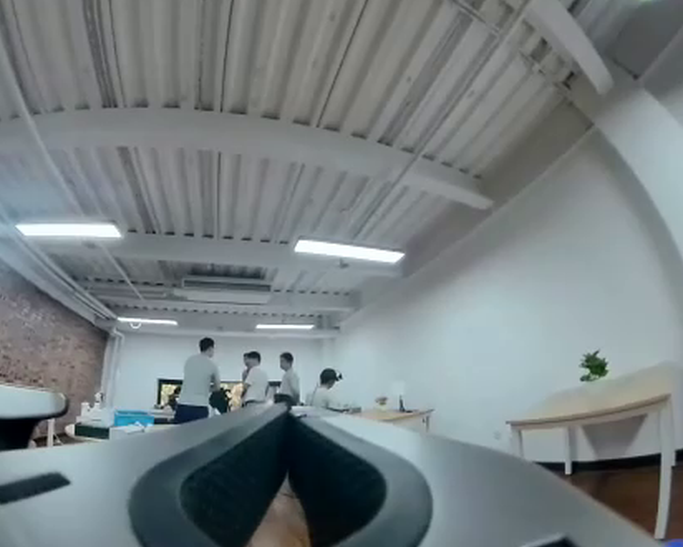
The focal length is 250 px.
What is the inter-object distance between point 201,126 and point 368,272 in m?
2.785

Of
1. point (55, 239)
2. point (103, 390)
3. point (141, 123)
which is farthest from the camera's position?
point (103, 390)

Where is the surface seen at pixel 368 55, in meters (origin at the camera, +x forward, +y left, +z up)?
(1.393, -0.242, 1.428)

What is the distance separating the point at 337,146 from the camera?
181.1cm

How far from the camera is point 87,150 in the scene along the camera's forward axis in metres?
1.354

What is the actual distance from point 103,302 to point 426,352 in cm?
587.5

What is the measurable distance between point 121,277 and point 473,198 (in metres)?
5.175

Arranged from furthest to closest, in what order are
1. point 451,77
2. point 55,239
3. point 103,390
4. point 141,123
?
point 103,390, point 55,239, point 451,77, point 141,123

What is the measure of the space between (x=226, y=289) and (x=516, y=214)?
372.9cm

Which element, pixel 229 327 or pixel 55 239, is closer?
pixel 55 239

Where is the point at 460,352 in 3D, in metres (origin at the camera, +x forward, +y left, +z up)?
(2.889, -1.436, -0.916)

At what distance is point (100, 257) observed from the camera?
267.8 centimetres

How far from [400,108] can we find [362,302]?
3654 millimetres

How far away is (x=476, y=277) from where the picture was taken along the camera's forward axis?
2.790m

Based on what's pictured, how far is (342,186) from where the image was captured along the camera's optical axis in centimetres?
246.7

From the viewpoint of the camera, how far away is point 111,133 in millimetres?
1126

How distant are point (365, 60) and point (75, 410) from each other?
21.216ft

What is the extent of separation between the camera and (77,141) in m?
1.047

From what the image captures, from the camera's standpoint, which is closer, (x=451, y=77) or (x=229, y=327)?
(x=451, y=77)

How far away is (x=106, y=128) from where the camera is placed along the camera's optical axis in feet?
3.598

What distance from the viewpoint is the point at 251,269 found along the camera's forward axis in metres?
3.727

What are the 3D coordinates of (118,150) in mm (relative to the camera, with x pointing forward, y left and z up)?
(1475, 1808, 1087)

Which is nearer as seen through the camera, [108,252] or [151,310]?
[108,252]
